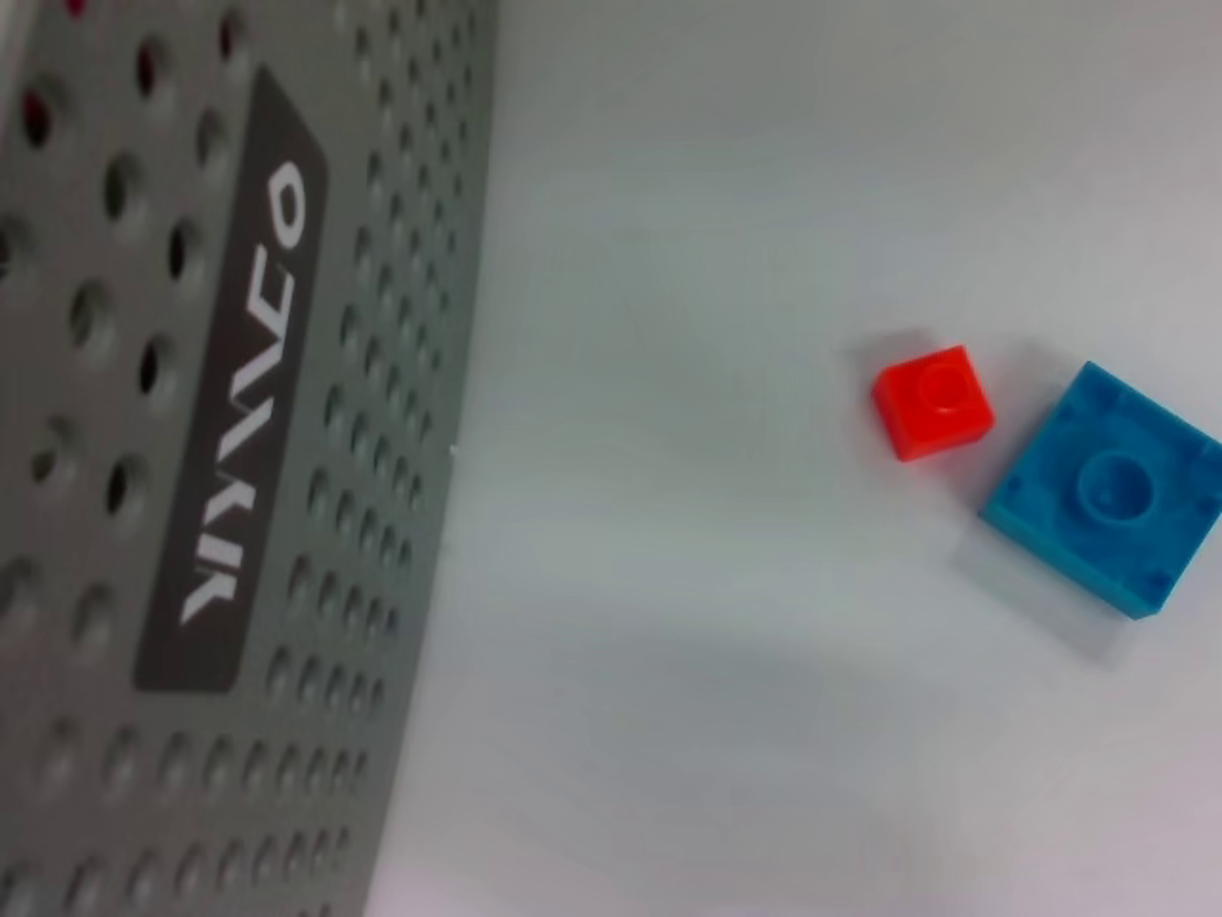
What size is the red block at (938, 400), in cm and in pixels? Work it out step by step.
Real span ≈ 1.7 cm
Opposite edges: (884, 422), (980, 384)
Span in pixels = √((980 − 884)² + (422 − 384)²) = 103 px
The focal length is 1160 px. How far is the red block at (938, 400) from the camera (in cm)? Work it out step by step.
Distance = focal length × real span / span in pixels = 1160 × 1.7 / 103 = 19.1 cm
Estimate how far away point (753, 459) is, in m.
0.211
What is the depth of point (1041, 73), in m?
0.228
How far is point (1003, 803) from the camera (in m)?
0.194
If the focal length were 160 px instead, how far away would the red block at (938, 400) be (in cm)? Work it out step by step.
Distance = focal length × real span / span in pixels = 160 × 1.7 / 103 = 2.6 cm
